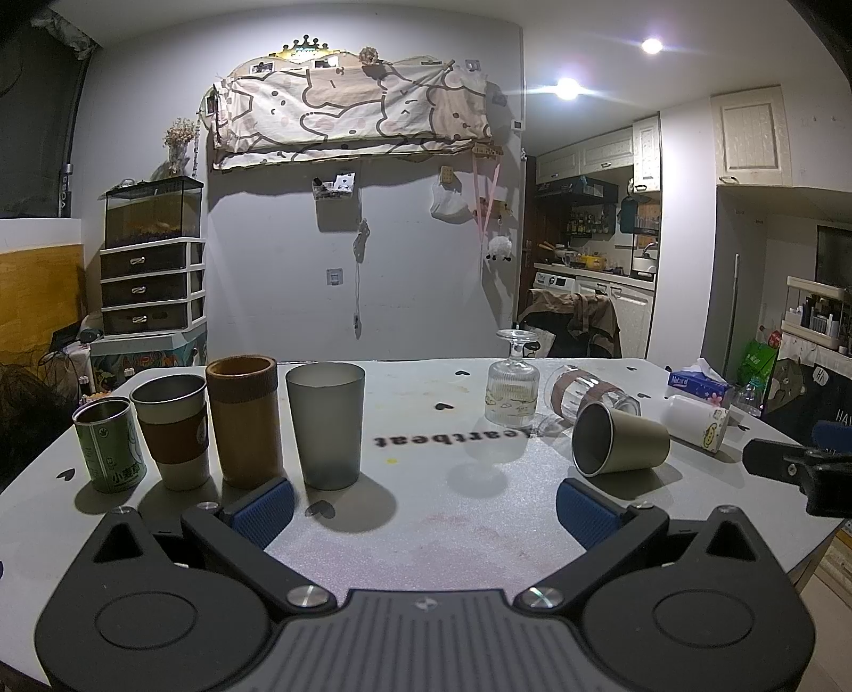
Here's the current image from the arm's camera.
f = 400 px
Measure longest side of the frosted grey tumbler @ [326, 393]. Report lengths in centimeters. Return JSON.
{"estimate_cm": 12.3}

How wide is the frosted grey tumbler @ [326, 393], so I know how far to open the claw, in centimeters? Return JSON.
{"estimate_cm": 6.4}

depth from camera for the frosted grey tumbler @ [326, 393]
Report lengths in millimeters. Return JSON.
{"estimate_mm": 337}

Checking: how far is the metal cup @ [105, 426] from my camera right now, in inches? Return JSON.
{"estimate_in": 11.7}

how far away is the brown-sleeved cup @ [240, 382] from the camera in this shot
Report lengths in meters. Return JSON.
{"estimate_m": 0.327}

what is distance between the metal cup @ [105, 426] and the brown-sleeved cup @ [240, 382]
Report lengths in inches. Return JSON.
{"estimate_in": 6.3}

